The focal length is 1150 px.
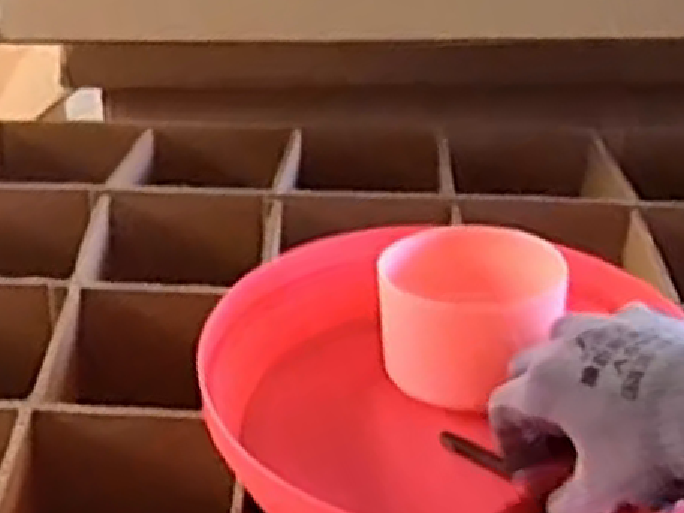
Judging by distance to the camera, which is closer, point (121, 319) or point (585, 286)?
point (585, 286)

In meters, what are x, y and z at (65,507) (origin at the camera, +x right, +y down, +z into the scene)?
(-0.137, 0.124, 0.561)

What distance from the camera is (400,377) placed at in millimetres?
564

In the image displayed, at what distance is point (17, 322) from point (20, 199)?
0.115 metres

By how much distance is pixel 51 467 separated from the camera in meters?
0.558

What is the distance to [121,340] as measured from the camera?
66.0cm

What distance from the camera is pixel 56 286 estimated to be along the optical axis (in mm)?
660

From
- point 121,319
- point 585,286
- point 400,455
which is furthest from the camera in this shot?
point 121,319

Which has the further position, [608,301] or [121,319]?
[121,319]

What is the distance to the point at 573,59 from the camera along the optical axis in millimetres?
1017

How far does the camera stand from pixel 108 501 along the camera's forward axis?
0.564 metres

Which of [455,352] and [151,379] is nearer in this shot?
[455,352]

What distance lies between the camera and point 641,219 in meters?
0.751

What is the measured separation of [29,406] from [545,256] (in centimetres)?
26.1

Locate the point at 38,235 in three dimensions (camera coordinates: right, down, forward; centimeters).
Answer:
(-20.2, -1.4, 75.3)

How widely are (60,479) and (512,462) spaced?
0.219 metres

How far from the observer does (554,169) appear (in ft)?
3.452

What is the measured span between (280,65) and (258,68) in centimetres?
2.0

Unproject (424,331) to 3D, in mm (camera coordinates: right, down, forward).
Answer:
(38, 35, 549)

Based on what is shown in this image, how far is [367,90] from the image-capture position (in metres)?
1.064

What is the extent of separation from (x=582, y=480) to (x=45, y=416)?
0.259 m

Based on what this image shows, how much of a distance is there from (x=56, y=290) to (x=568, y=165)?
0.540 m

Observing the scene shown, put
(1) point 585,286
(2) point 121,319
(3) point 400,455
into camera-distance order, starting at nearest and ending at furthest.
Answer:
(3) point 400,455
(1) point 585,286
(2) point 121,319
